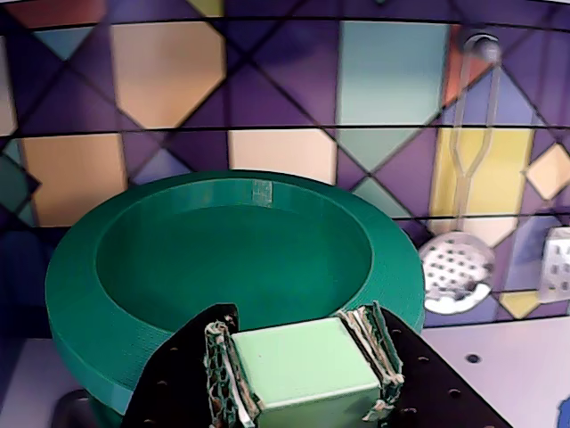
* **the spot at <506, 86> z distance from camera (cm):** 33.7
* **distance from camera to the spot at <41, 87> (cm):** 31.4
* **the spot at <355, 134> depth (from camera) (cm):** 34.1
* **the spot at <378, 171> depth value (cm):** 35.4
